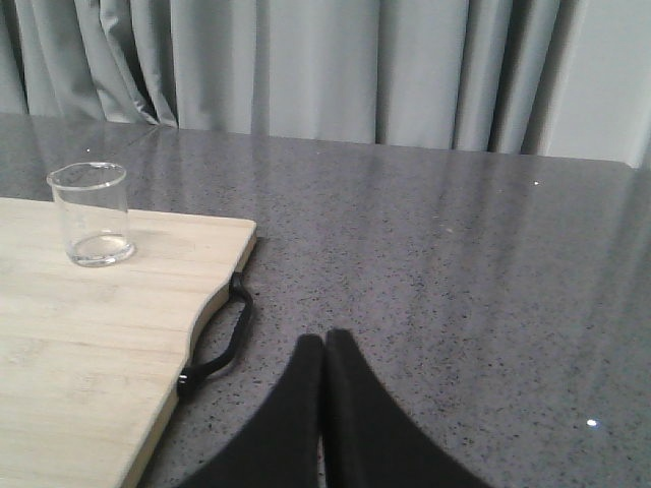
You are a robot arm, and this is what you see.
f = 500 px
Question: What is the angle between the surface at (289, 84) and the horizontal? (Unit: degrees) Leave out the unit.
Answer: 87

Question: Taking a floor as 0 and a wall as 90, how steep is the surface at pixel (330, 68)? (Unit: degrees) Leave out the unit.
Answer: 89

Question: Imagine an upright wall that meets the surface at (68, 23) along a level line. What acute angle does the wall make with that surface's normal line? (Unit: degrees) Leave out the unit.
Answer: 89

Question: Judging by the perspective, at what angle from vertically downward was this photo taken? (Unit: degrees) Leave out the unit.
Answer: 63

